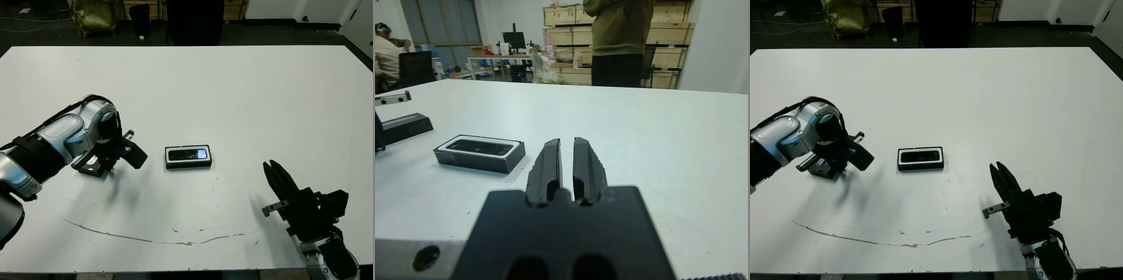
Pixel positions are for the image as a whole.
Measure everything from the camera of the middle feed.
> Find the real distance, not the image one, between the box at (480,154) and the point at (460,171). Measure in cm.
Roughly 3.8cm in a straight line.
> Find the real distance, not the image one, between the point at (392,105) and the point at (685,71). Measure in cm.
Roughly 271.9cm in a straight line.
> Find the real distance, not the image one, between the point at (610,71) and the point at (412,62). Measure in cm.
Roughly 181.2cm in a straight line.
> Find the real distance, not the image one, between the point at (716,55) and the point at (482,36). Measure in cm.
Roughly 481.9cm in a straight line.
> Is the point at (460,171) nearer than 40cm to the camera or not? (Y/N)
Y
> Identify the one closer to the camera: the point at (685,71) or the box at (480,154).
Going with the box at (480,154).
